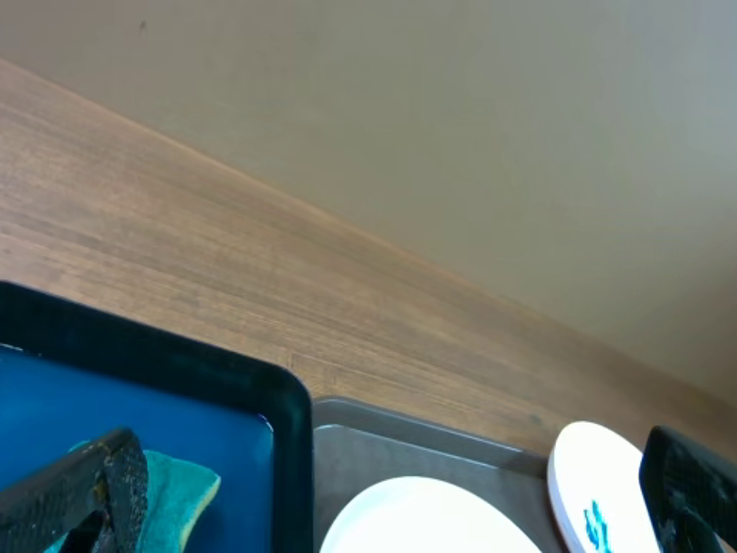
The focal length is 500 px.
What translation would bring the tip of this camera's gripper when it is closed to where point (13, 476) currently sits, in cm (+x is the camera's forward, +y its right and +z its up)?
(12.7, -15.8, -5.3)

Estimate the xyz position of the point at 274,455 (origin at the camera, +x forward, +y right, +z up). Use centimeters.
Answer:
(29.3, -5.5, -10.4)

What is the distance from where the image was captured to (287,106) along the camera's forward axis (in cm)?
55.8

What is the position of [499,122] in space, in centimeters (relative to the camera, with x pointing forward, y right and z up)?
(58.5, 15.6, 18.3)

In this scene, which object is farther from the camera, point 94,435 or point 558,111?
point 558,111

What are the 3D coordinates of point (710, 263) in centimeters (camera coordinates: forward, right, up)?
(73.4, 52.5, 2.0)

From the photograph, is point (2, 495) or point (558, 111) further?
point (558, 111)

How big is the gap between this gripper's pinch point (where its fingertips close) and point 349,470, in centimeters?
24.1

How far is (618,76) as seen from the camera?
1.853ft

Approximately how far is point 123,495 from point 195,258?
347 millimetres

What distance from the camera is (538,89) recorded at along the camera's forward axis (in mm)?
567

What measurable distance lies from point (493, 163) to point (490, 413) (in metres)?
0.313

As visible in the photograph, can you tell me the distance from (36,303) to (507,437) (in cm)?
37.4

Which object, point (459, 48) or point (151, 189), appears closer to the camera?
point (151, 189)

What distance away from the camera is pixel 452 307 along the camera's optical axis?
0.601m

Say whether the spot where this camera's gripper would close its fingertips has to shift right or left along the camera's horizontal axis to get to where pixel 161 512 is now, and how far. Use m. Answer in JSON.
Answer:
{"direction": "left", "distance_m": 0.090}

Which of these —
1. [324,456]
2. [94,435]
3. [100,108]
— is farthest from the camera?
[100,108]

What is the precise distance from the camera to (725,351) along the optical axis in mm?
849

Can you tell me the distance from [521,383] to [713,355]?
0.543m

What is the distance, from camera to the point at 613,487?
432 millimetres

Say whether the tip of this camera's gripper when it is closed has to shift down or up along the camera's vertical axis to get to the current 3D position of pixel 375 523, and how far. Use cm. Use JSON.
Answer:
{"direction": "down", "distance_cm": 11.0}

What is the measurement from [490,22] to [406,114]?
0.428 feet

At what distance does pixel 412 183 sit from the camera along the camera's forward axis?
620mm

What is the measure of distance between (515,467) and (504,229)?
35.0 centimetres

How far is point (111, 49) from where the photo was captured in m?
0.514

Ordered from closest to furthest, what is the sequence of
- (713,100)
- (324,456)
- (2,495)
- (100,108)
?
(2,495), (324,456), (100,108), (713,100)

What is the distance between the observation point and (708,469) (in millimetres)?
72
